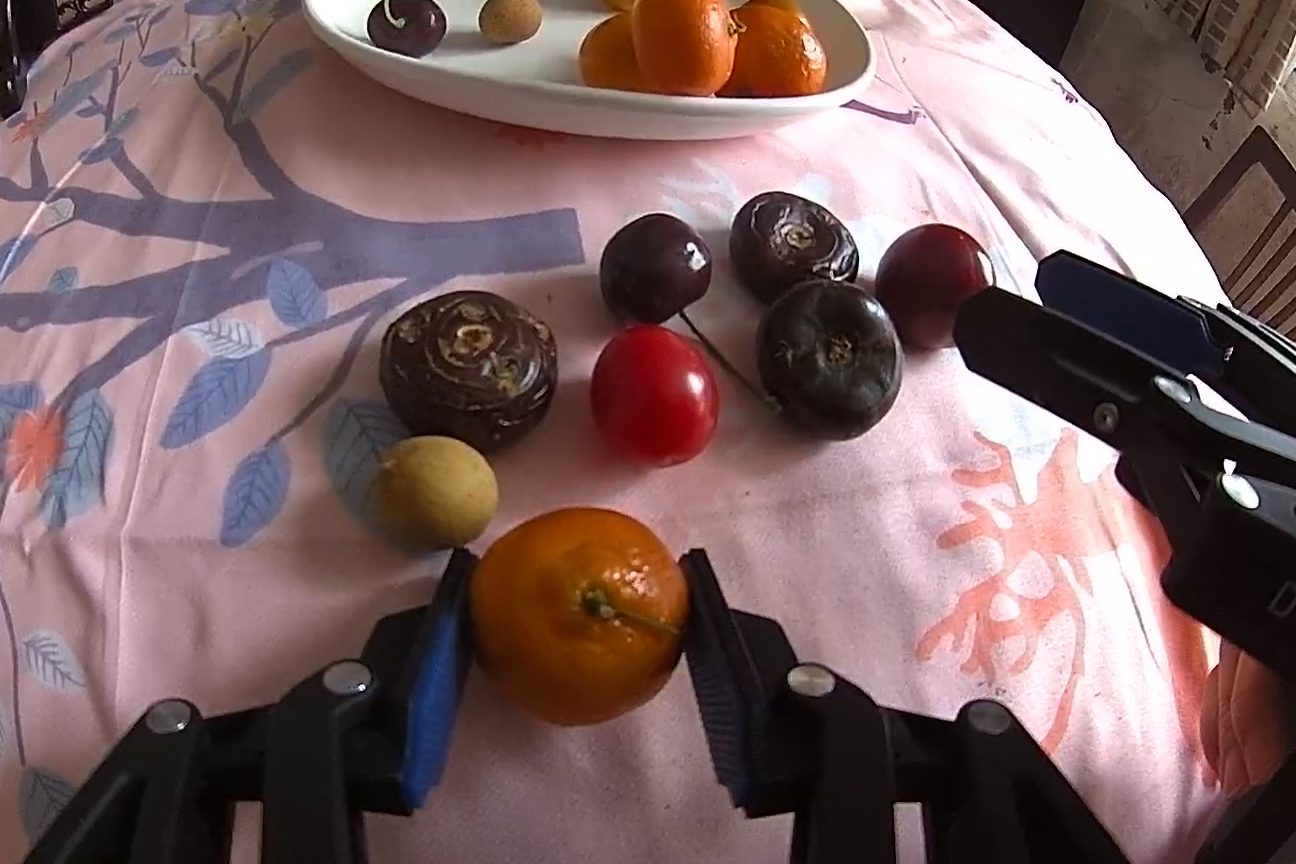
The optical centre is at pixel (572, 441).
- Camera-frame coordinates of the cherry (x right, y up, z backward), in inches?
= [-2.6, 5.8, -7.7]
- Determine the 3D coordinates of the mandarin in the camera frame, defined as x right, y up, z backward, and express them in inches.
= [0.0, -1.3, -3.6]
